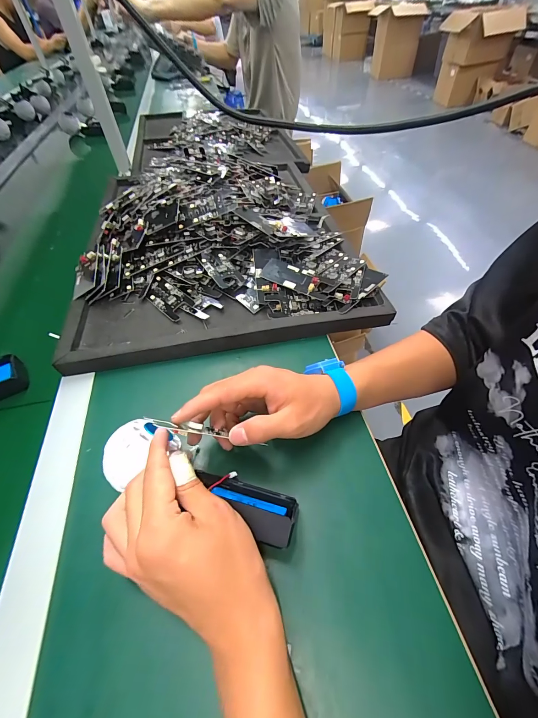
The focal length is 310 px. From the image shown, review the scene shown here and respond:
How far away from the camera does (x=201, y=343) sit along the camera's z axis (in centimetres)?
37.8

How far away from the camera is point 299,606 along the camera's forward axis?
0.24 meters

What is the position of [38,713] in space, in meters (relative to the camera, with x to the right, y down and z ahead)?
(-0.145, 0.223, 0.194)

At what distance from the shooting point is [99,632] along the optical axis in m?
0.23

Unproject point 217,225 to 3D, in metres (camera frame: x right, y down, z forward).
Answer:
(-0.079, -0.207, 0.478)

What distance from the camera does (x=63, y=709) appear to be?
199mm

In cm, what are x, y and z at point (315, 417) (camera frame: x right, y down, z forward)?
(4.1, 5.2, 27.3)

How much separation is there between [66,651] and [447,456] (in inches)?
16.78

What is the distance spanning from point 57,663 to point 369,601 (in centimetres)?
22.9

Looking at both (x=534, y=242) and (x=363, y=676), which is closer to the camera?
(x=363, y=676)

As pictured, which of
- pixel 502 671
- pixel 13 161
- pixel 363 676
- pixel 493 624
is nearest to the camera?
pixel 363 676

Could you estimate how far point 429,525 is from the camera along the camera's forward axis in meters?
0.36

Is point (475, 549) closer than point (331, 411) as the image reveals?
No

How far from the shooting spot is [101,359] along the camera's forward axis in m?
0.36

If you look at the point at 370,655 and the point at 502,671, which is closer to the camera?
the point at 370,655

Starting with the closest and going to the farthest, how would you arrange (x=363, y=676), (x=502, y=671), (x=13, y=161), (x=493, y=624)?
(x=363, y=676), (x=502, y=671), (x=493, y=624), (x=13, y=161)

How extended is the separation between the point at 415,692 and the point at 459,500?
0.676 ft

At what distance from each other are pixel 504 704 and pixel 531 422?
8.56 inches

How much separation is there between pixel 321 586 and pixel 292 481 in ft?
0.28

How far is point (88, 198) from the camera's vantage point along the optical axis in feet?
3.18

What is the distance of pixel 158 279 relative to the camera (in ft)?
1.51

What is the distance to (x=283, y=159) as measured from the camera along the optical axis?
74.1 cm

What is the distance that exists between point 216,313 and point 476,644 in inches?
17.82
